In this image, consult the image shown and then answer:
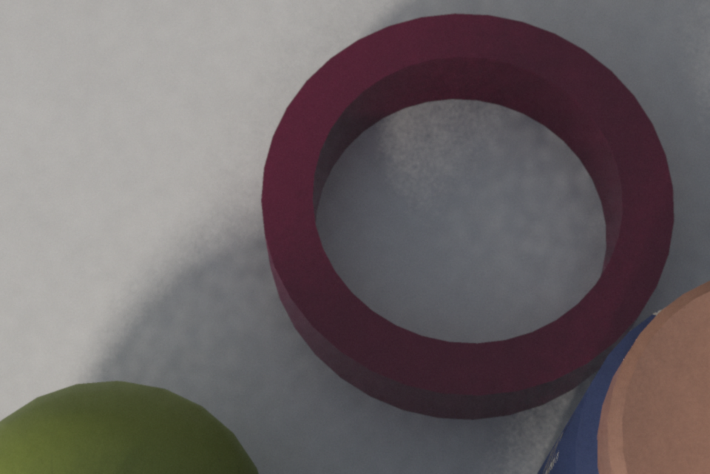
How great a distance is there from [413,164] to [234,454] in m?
0.11

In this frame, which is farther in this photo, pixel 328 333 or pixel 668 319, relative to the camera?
pixel 328 333

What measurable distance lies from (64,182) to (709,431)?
20.1cm

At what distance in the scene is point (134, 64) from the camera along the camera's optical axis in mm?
381

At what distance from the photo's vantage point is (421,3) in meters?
0.39

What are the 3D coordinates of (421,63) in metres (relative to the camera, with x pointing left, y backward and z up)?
(-0.017, -0.354, 0.044)

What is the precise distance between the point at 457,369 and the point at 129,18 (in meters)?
0.14

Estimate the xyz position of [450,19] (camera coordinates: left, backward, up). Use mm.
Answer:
(-25, -358, 56)

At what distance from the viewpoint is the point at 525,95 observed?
0.36 meters

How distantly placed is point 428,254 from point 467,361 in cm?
4.4

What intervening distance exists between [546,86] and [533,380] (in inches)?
3.09

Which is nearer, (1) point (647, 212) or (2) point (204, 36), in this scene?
(1) point (647, 212)

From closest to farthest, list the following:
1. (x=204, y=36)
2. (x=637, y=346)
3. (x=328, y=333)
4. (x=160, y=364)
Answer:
(x=637, y=346) → (x=328, y=333) → (x=160, y=364) → (x=204, y=36)

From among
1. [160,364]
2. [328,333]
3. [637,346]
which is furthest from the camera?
[160,364]

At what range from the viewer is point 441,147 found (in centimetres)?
37.2

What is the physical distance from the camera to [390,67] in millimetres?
353

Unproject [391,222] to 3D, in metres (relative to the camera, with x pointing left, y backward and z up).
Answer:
(-0.010, -0.364, 0.004)

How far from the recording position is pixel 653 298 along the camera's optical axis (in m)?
0.36

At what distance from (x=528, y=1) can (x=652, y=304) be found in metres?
0.09

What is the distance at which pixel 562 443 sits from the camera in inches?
10.66

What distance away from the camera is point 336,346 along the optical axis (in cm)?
32.7

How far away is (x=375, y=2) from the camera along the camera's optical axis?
388 mm
